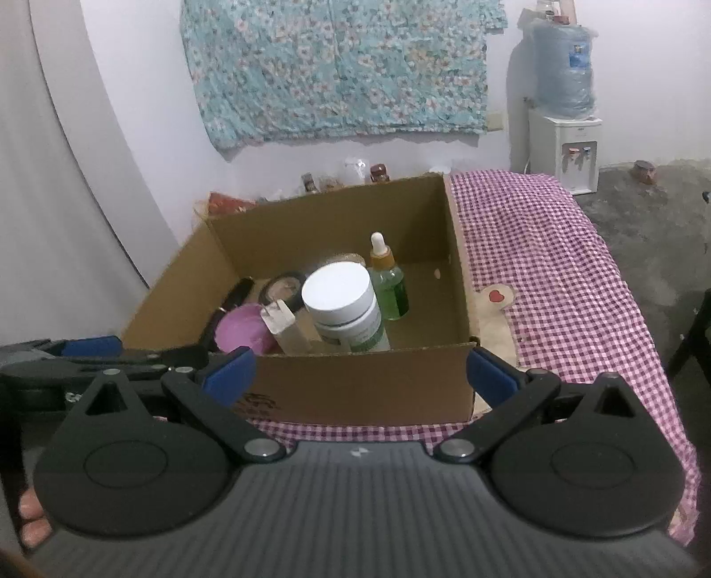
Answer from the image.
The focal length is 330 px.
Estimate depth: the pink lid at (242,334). Close to 15.6 in.
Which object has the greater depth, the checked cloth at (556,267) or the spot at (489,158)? The more distant is the spot at (489,158).
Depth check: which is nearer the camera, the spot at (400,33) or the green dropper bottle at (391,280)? Should be the green dropper bottle at (391,280).
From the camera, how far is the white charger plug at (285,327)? 12.7 in, roughly.
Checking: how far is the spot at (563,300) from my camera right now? 13.7 in or so.
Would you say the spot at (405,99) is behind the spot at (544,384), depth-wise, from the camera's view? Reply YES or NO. YES.
